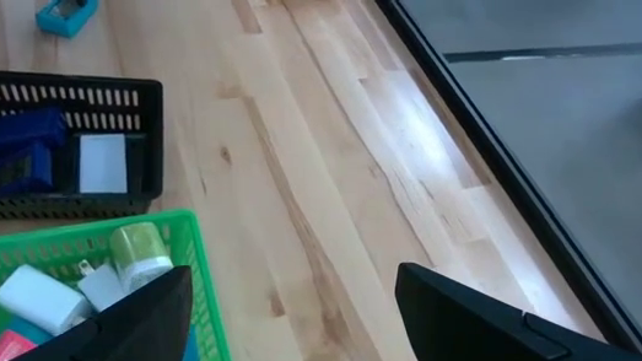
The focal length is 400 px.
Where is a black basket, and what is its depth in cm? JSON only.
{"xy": [109, 104], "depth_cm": 33.1}
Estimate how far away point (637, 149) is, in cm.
199.3
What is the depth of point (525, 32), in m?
2.33
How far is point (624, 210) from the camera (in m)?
1.76
